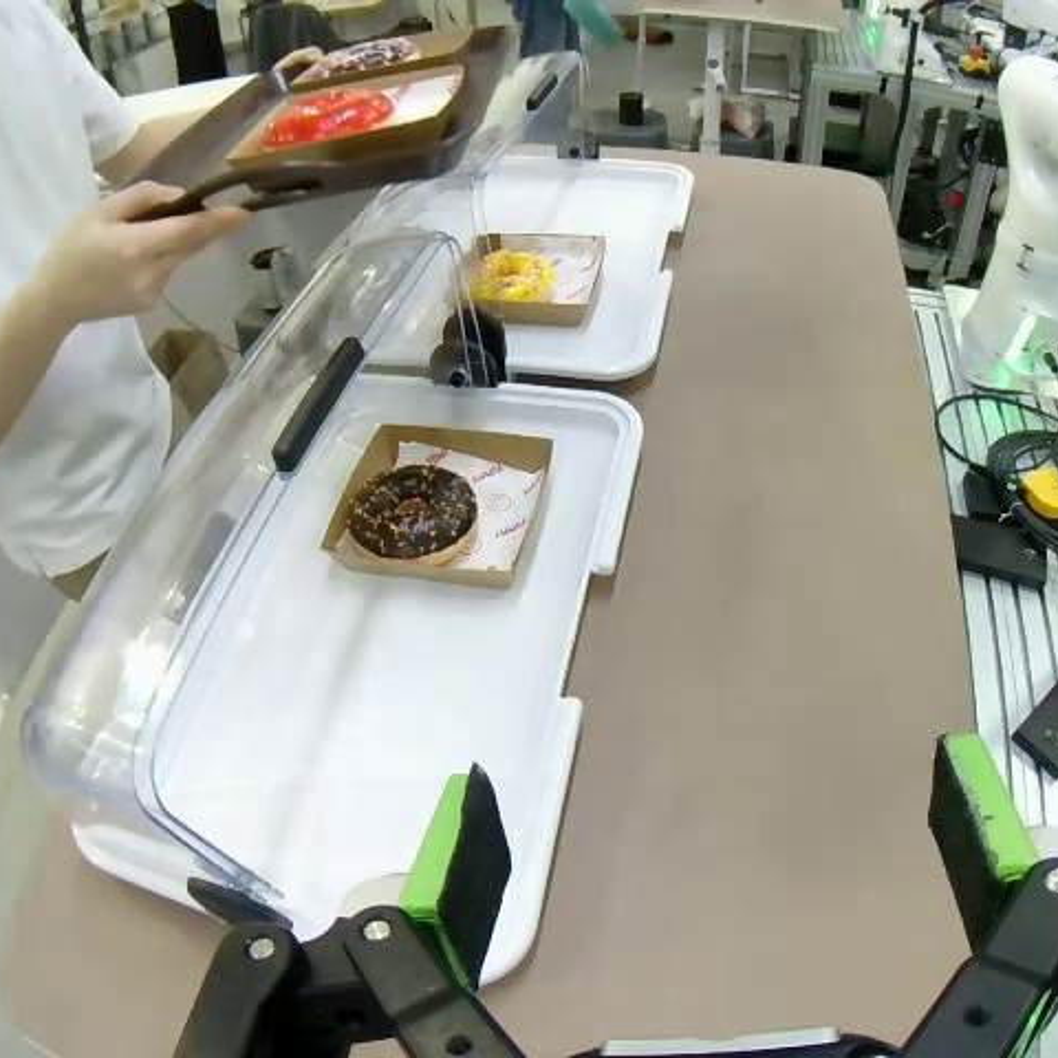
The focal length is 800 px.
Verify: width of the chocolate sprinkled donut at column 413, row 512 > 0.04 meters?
Yes
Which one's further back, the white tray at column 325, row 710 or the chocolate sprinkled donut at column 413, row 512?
The chocolate sprinkled donut
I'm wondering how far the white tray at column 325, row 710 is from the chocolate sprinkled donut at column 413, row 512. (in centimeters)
15.4 centimeters
